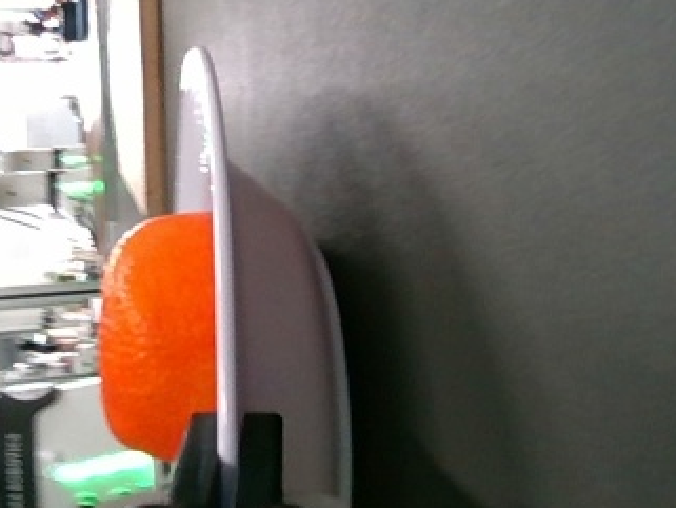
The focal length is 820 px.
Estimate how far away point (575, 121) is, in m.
0.122
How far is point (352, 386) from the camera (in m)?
0.227
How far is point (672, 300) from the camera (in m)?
0.104
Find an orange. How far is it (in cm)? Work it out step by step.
Position in the image: (154, 338)
Edge pixels: (156, 218), (156, 456)
Span in pixels = 456 - 218 = 238 px
True span ~ 5.9 cm
Depth = focal length * true span / span in pixels = 820 * 5.9 / 238 = 20.3 cm
